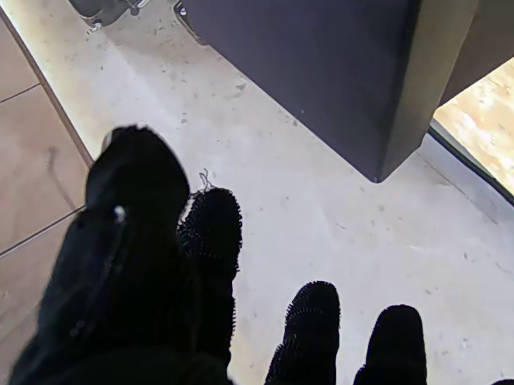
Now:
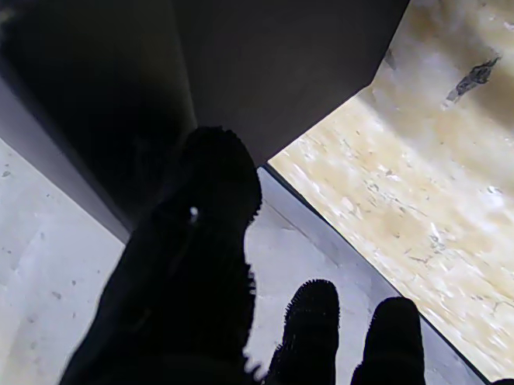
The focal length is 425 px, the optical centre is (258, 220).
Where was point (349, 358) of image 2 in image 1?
[504, 317]
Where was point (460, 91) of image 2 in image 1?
out of view
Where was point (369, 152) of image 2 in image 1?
out of view
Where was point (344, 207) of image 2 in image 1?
out of view
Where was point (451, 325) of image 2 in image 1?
out of view
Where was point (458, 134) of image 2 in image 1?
out of view
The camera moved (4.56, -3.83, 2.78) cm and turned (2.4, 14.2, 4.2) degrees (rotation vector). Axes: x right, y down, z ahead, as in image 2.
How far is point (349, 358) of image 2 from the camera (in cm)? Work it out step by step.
Match in image 1: (504, 317)
Lens distortion: small
With the camera's turn undone = (504, 317) rotated by (-2.4, -14.2, -4.2) degrees = (387, 312)
Shift in y = 312 - 358 = -46 px
Pixels from centre = 312 - 220 = 92 px
Depth = (focal length * move down - pixels from centre * move ahead) / shift = (425 * (-3.83) - 92 * 2.78) / (-46) = (-1627.75 - 255.76) / (-46) = -1883.51 / (-46) = 40.9 cm
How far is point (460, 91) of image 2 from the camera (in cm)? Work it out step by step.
Match in image 1: out of view, so can't triangulate
Estimated depth: about 20.3 cm
